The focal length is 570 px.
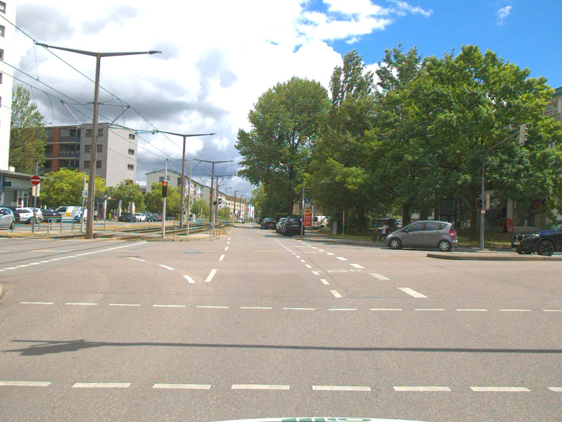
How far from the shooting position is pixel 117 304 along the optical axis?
9136 millimetres

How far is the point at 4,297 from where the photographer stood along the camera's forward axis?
31.7 ft

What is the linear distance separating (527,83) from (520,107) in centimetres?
170

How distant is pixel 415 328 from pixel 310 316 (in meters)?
1.57

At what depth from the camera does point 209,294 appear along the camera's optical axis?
10439 millimetres

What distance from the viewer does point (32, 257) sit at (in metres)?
18.6

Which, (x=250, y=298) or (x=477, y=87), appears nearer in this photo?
(x=250, y=298)

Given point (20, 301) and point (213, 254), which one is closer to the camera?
point (20, 301)

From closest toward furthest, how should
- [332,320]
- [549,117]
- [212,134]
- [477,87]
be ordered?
[332,320] < [477,87] < [549,117] < [212,134]

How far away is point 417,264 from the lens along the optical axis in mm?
17932

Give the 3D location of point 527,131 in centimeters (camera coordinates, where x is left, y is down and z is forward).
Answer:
(-1495, -459, 3399)

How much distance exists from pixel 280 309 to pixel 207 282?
11.4 feet

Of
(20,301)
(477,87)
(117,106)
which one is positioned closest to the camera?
(20,301)

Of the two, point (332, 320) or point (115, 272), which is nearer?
point (332, 320)

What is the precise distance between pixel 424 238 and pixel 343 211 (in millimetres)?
18479

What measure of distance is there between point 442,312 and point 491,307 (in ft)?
3.58

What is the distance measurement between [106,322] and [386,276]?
26.3 feet

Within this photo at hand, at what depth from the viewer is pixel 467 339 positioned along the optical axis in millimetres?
6714

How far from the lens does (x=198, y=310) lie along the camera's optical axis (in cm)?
884

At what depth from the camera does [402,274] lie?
14369 millimetres

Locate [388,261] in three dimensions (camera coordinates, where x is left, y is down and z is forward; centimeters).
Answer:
(-358, 160, 1879)

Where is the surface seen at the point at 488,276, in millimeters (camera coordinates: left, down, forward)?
(-5249, 1576, 14186)

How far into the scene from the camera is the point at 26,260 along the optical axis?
1733 cm
